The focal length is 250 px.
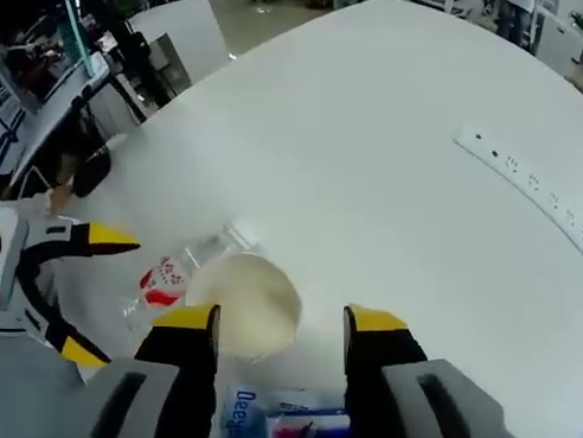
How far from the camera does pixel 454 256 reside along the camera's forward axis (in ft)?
0.665

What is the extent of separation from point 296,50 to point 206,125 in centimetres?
25.0

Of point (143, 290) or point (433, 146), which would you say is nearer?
point (143, 290)

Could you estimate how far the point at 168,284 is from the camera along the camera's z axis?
0.593 ft

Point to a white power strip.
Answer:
(527, 188)

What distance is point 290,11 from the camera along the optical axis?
250.3cm

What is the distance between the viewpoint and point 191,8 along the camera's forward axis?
3.846 feet

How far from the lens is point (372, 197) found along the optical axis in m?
0.247

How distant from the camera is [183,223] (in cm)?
27.3

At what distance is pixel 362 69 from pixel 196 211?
0.343m

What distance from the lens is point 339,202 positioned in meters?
0.252

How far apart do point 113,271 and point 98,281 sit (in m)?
0.032

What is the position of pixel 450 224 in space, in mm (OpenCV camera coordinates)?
(161, 9, 217)

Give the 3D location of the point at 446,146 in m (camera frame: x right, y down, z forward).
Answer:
(0.193, -0.085, 0.259)

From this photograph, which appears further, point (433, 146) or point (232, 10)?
point (232, 10)

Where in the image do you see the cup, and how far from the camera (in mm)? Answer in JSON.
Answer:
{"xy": [243, 306], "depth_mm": 142}

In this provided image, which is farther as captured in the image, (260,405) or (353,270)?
(353,270)

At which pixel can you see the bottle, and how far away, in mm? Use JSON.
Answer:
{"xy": [166, 278], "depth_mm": 183}

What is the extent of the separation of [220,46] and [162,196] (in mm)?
1811

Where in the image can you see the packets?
(256, 431)

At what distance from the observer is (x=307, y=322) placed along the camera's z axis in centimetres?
20.4
